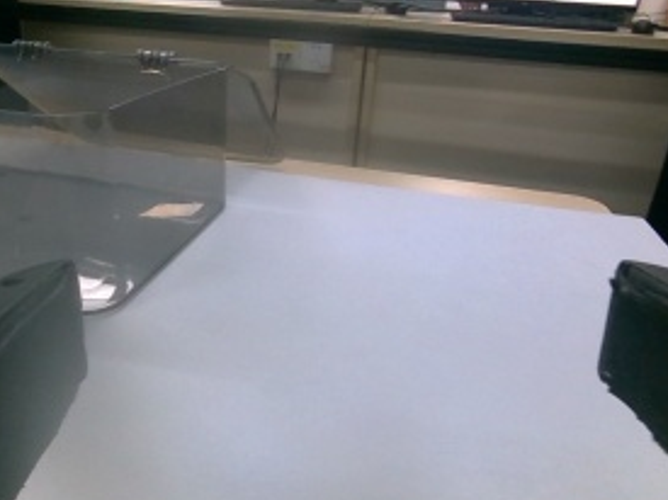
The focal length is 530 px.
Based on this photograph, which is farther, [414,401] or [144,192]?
[144,192]

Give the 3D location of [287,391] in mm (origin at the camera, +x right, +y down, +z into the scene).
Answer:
(-19, 58, 215)

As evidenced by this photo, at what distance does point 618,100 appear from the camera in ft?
4.607

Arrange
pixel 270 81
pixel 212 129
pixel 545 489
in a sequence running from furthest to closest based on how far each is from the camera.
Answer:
pixel 270 81 → pixel 212 129 → pixel 545 489

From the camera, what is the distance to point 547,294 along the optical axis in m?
0.297

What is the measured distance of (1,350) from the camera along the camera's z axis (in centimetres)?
6.3

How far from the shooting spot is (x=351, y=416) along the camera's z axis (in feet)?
0.679

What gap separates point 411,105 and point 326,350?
135.9 cm

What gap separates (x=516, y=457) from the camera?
197 mm

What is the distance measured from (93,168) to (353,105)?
1.356 meters

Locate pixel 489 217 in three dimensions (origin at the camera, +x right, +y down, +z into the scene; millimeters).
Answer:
(110, -24, 387)

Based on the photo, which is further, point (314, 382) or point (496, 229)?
point (496, 229)

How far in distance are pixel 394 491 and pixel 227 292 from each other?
0.136 m

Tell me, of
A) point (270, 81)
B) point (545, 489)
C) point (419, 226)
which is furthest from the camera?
point (270, 81)

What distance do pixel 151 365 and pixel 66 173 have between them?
0.296 ft

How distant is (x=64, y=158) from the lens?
215 mm

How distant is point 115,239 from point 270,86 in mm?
1349

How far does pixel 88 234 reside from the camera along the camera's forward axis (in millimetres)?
233

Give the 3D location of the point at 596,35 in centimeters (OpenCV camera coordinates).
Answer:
(56.7, -46.8, 117.8)

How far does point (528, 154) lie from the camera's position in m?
1.509

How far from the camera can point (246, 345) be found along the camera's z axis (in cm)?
23.8

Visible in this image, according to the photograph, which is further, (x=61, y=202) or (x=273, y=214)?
(x=273, y=214)

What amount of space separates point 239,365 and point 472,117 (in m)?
1.397
